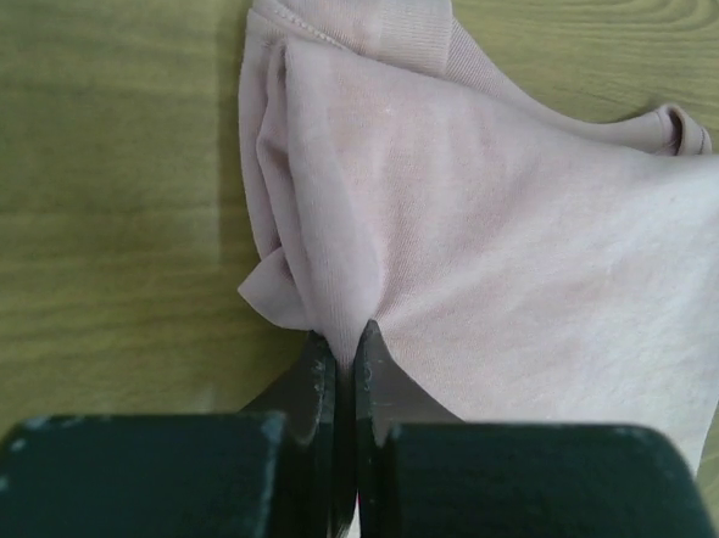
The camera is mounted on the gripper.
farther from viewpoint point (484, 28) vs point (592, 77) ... point (592, 77)
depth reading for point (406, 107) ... 15 cm
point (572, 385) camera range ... 22 cm
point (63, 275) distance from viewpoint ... 12 cm
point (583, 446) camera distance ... 3 cm
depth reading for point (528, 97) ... 18 cm
